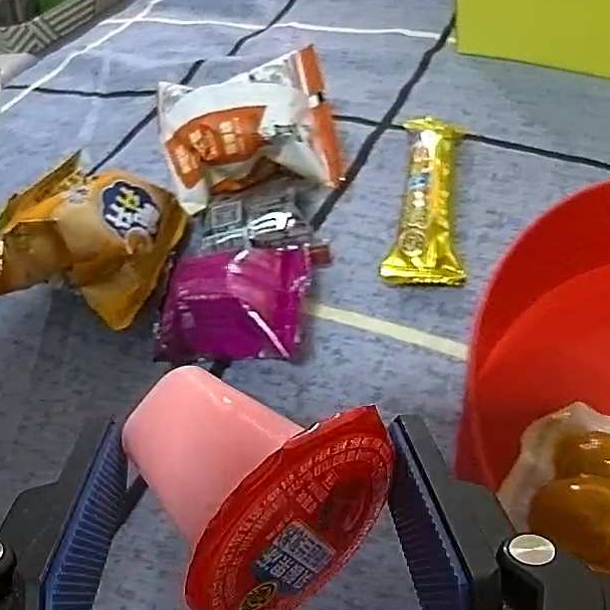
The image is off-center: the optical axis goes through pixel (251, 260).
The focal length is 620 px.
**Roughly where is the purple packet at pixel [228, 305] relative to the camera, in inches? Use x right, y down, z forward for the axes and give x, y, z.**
(-0.3, 0.5, 9.4)

